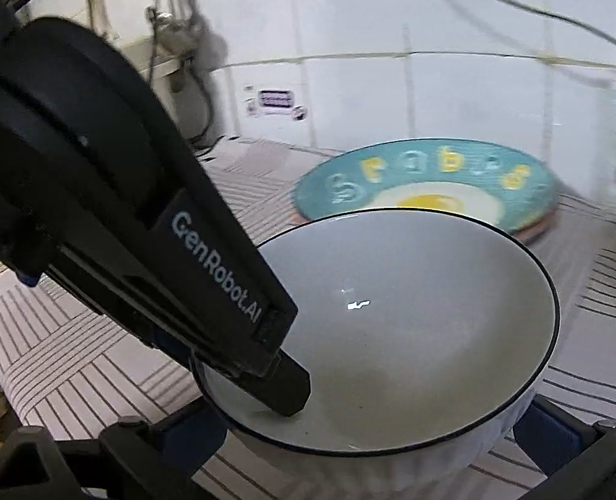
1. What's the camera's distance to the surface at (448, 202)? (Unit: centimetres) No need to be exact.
35 centimetres
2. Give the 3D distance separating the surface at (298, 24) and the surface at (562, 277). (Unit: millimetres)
421 millimetres
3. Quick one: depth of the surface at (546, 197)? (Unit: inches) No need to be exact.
12 inches
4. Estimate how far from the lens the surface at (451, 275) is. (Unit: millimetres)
164 millimetres
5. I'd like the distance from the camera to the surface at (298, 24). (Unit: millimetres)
516 millimetres
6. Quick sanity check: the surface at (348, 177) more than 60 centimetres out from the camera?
no
